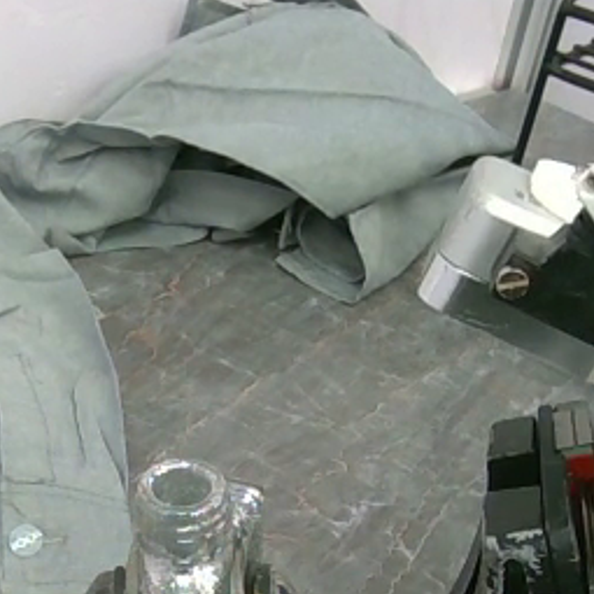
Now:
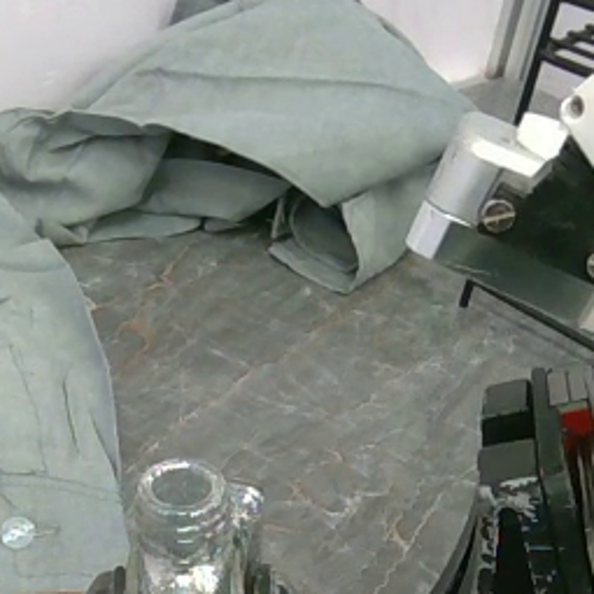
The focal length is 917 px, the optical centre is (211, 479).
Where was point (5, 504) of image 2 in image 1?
[14, 512]
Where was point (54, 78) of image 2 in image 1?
[64, 88]
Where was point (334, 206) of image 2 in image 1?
[341, 217]
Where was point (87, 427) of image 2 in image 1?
[95, 436]
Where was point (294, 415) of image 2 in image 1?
[300, 425]
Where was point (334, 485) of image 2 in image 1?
[339, 495]
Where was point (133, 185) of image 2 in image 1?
[142, 195]
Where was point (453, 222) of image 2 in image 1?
moved
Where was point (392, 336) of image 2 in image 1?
[398, 346]
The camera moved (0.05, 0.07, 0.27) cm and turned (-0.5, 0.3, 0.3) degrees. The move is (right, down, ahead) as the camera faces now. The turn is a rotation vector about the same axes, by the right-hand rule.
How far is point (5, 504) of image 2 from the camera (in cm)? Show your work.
Same point in image 1: (14, 512)
Lens distortion: small
Without the rotation = (14, 512) rotated by (0.5, -0.3, -0.3) degrees = (9, 505)
Disparity in x = 9 - 5 = 4 px, too small to triangulate
Depth by eye ~ 32.4 cm
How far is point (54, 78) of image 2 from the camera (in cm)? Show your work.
Same point in image 1: (64, 88)
Lens distortion: small
Without the rotation = (64, 88) rotated by (0.5, -0.3, -0.3) degrees = (56, 79)
Disparity in x = 56 - 54 = 2 px, too small to triangulate
Depth by eye ~ 56.0 cm
